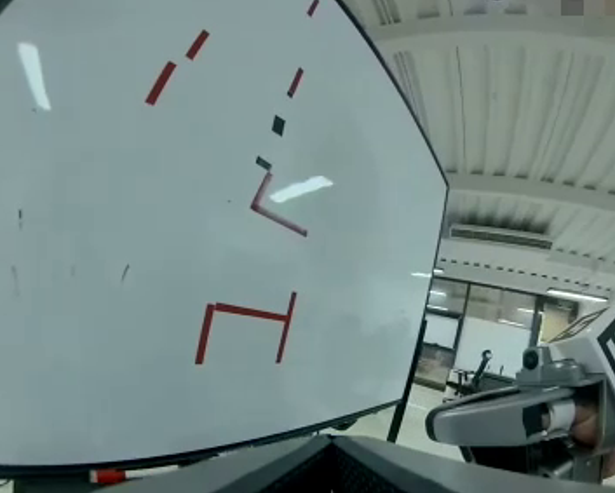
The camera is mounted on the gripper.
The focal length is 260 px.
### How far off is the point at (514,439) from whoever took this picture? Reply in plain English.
The camera is 4.3 in from the point at (514,439).

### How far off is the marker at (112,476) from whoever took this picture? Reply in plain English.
The camera is 7.5 in from the marker at (112,476).

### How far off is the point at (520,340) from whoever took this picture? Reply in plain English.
The camera is 129.0 in from the point at (520,340).

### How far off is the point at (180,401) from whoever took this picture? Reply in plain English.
The camera is 11.2 in from the point at (180,401).

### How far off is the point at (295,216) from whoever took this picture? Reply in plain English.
The camera is 17.1 in from the point at (295,216).

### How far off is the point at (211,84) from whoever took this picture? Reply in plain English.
The camera is 12.8 in from the point at (211,84).

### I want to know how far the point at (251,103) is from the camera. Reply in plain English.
About 14.6 in.

